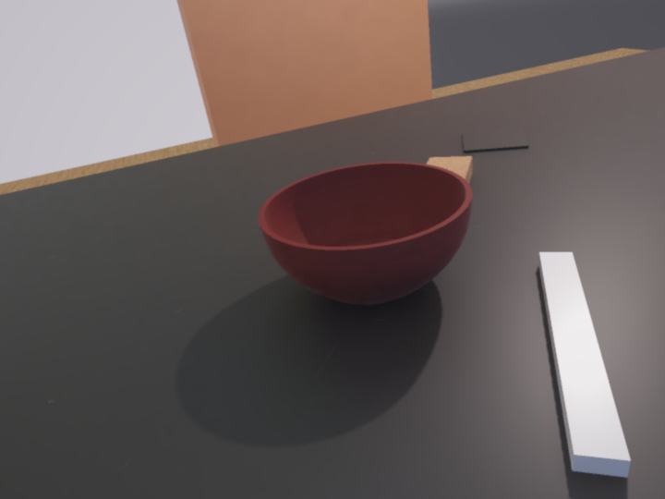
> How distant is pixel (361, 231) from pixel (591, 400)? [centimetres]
15.4cm.
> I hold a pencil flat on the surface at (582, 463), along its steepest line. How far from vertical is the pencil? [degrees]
0°.
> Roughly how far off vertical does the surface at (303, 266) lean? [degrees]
10°.
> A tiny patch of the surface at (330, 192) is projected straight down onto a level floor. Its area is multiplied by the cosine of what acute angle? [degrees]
78°.
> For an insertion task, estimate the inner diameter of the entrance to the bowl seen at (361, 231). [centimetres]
9.7cm.
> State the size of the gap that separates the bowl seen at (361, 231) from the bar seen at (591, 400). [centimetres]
4.0cm.
